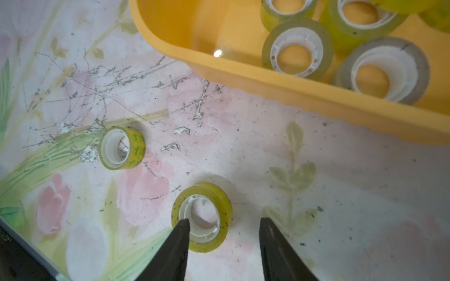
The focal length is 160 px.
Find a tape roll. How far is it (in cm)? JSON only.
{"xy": [207, 239], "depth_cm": 12.5}
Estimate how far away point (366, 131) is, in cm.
11.8
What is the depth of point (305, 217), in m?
0.124
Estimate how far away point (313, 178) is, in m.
0.124
